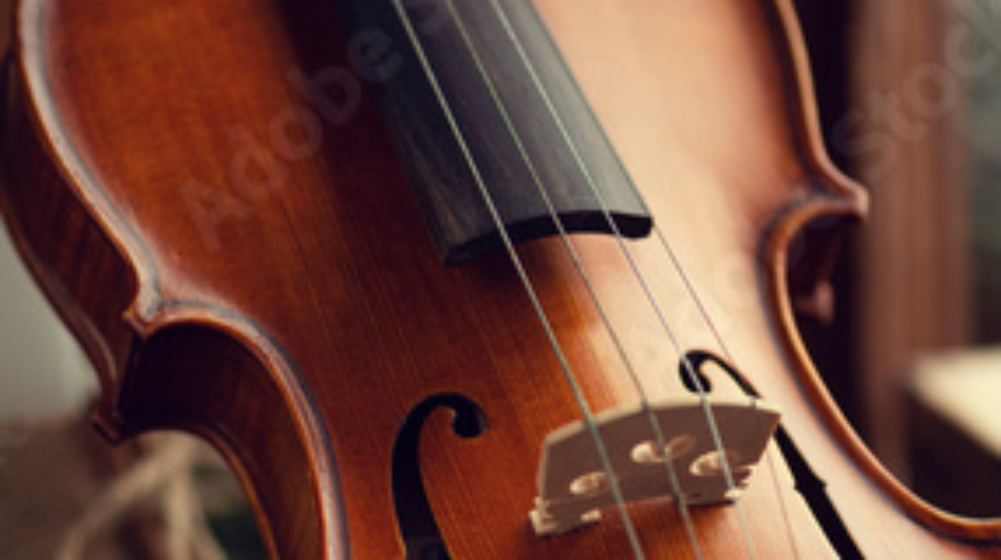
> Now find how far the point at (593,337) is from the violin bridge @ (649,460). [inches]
1.9 inches
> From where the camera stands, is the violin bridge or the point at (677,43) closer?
The violin bridge
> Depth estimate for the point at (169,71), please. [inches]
20.5 inches
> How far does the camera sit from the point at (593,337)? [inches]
18.5 inches
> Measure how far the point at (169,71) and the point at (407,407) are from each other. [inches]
4.3 inches
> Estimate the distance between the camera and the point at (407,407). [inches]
18.1 inches
